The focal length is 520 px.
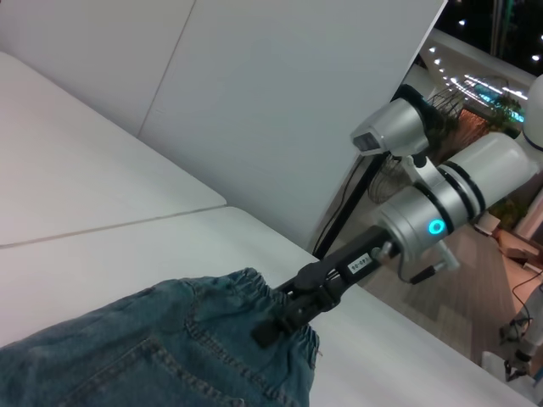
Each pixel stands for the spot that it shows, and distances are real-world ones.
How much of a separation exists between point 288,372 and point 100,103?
0.706 m

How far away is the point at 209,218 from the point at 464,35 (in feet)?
21.472

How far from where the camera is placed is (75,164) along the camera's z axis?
27.86 inches

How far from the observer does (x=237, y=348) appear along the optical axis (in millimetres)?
459

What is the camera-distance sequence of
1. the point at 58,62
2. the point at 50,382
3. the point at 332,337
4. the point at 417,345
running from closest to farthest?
the point at 50,382, the point at 332,337, the point at 417,345, the point at 58,62

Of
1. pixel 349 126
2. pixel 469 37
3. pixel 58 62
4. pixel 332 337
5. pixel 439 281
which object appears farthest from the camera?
pixel 469 37

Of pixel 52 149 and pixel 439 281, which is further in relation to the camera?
pixel 439 281

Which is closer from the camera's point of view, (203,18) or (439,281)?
(203,18)

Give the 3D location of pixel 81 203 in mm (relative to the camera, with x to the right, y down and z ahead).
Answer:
(-219, -4, 616)

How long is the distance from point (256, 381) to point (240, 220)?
40.2cm

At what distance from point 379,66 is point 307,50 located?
11.7 cm

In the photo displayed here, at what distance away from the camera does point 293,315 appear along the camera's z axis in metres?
0.492

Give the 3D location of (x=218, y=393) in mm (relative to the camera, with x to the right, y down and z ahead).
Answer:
(-37, 146, 406)

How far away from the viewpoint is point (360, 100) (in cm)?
80.8

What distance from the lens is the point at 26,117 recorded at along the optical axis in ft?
2.577

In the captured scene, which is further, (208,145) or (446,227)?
(208,145)

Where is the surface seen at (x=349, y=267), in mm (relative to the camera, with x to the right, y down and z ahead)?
(82, 60, 503)

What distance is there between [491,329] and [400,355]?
2726 millimetres

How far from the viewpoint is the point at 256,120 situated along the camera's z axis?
0.871 metres

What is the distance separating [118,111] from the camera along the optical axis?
3.186 ft

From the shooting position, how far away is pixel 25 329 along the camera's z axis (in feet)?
1.273

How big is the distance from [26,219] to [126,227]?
0.380 ft

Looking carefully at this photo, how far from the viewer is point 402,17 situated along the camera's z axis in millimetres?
768
